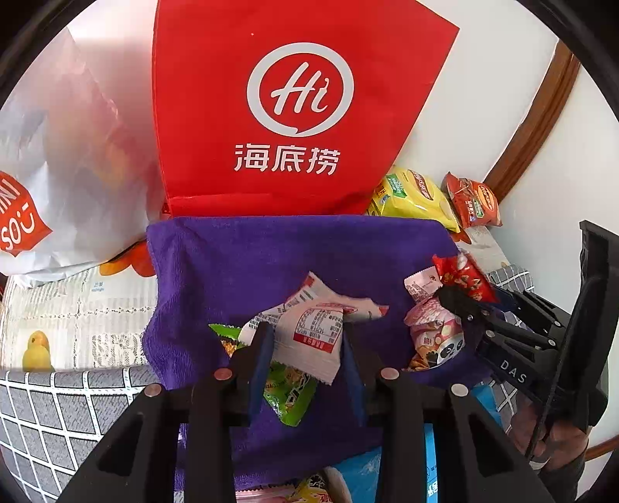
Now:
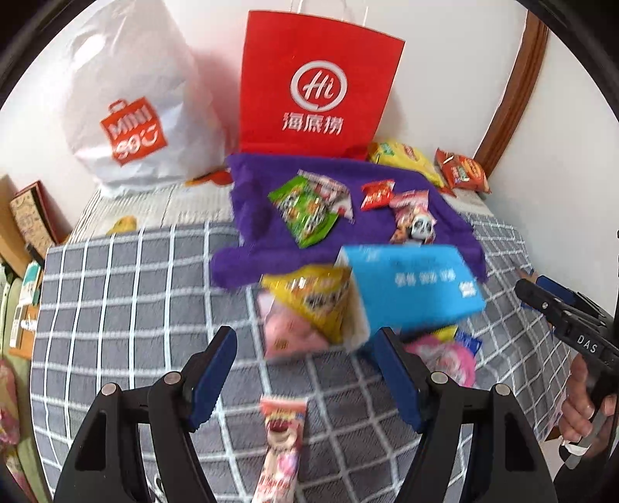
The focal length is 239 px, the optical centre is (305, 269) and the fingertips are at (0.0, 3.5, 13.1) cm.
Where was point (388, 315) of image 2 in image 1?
out of view
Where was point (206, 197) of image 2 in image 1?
[124, 303]
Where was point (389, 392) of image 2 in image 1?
out of view
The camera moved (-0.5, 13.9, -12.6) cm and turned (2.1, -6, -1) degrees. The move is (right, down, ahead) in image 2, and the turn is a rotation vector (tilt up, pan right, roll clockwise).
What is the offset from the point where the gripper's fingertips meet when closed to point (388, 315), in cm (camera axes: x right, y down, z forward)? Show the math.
Same point in image 1: out of view, so can't triangulate
Estimated depth ≈ 17.7 cm
Right of the camera ≈ 6.5 cm
Down from the camera ≈ 3.7 cm
From the fingertips = (right, down, depth) − fingertips = (6.5, 3.7, 17.7) − (0.0, 3.5, 13.1) = (6.5, 0.2, 4.6) cm
Between the fingers? no
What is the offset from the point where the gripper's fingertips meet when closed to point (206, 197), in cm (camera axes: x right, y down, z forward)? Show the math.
Same point in image 1: (124, 303)
Lens distortion: too large to triangulate
Estimated depth ≈ 31.1 cm
Right of the camera ≈ -14.3 cm
Down from the camera ≈ -10.4 cm
From the fingertips = (right, down, depth) − fingertips = (-14.3, -10.4, 31.1) − (0.0, 3.5, 13.1) = (-14.3, -13.9, 18.0) cm
Between the fingers? no
